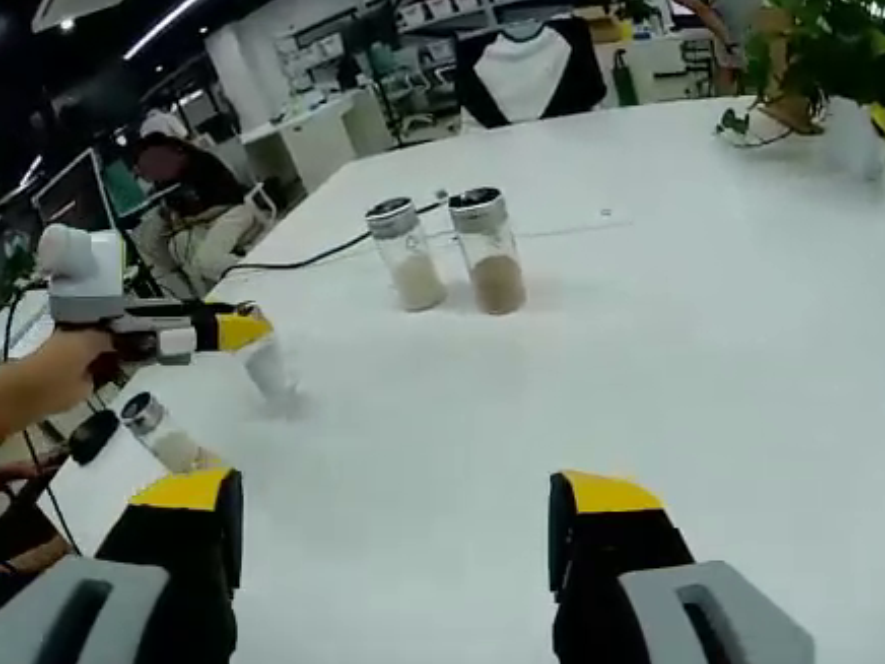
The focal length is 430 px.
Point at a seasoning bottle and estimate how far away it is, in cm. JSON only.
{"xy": [478, 212], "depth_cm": 38.8}
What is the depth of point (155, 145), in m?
1.940
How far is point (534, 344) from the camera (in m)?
0.383
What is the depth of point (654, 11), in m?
2.113
